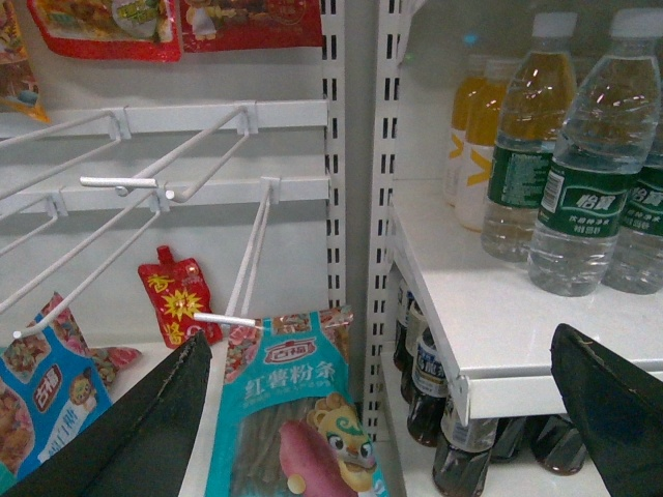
Camera distance of pixel (76, 465)? Roughly is fine.
6 cm
How much is the distance from pixel (234, 127) to pixel (503, 435)? Roughly is fine.
51 cm
Report the depth value at pixel (456, 377). Roughly is fine.
31 cm
If I'm looking through this camera, how far away is pixel (87, 434)? Roughly is fine.
7 cm
Pixel (503, 435) — depth? Roughly is fine.
52 cm
Say whether pixel (234, 127) is located less than 30 cm from the camera that shot this. Write 1 for yes and 0 for no.
0
